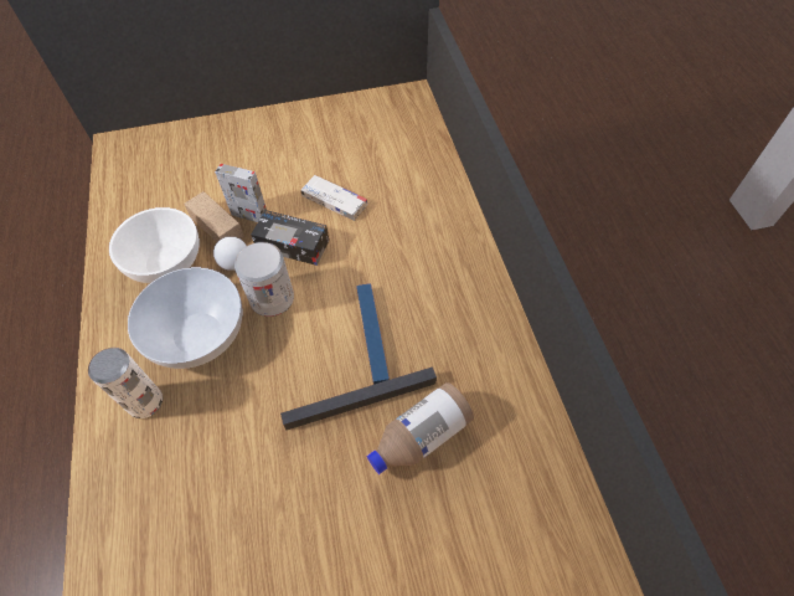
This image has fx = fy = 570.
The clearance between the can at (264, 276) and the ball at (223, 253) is 39 millimeters.
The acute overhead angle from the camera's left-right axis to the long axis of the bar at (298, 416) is 18°.
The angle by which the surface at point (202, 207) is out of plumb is 89°.
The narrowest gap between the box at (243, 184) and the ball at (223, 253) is 68 millimeters.
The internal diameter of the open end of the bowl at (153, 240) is 133 millimeters.
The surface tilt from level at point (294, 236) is 0°.
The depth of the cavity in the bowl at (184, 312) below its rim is 63 millimeters.
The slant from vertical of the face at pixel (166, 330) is 60°.
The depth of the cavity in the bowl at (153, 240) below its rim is 60 millimeters.
